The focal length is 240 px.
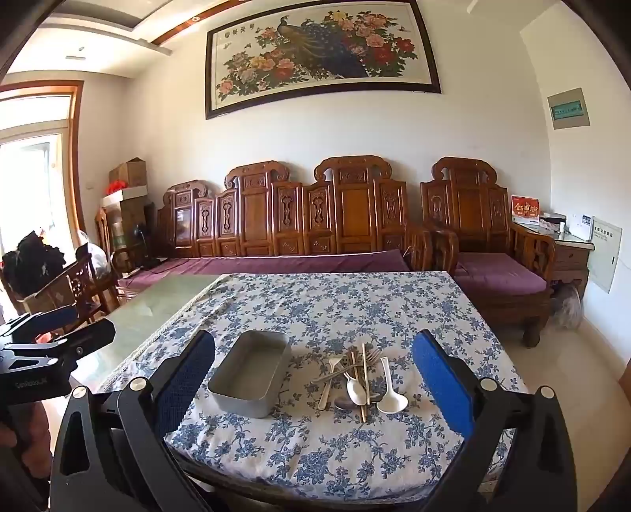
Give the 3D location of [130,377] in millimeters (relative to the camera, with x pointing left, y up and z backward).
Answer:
(465, -283, -436)

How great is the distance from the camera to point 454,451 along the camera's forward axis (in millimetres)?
249

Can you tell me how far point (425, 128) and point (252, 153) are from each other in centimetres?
126.5

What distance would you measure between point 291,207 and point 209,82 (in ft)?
4.438

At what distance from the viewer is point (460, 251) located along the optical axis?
142.9 cm

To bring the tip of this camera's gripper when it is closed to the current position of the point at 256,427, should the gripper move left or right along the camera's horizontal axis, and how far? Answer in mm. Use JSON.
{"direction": "left", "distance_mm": 102}

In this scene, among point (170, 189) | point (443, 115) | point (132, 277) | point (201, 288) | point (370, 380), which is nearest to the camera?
point (370, 380)

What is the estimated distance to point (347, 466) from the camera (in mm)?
269

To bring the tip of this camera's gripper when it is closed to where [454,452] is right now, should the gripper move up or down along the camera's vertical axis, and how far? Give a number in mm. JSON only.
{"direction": "down", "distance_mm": 257}

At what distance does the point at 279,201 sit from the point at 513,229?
1.679m

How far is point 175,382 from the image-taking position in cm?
7.5

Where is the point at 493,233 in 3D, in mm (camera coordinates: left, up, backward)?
(-1247, 227, -1348)

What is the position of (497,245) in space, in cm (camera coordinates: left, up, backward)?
(-128.2, 14.0, -134.7)

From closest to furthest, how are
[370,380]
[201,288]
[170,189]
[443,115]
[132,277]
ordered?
[370,380] < [201,288] < [443,115] < [132,277] < [170,189]

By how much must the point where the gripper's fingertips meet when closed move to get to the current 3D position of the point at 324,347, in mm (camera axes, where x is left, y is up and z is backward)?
(-23, -159, -430)

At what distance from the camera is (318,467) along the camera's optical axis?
272 mm

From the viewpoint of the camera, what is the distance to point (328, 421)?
0.359 meters

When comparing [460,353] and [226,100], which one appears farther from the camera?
[226,100]

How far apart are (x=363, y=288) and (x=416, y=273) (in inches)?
9.87

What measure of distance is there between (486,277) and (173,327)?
1.323 metres

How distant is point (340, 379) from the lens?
0.456 m

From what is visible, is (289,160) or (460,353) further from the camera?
(289,160)

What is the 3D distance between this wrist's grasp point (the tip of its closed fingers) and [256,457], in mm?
327

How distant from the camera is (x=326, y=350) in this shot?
0.549 meters

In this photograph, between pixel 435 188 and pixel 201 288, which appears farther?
pixel 435 188

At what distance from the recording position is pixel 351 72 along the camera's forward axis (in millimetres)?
1296

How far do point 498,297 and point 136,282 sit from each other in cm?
217.0
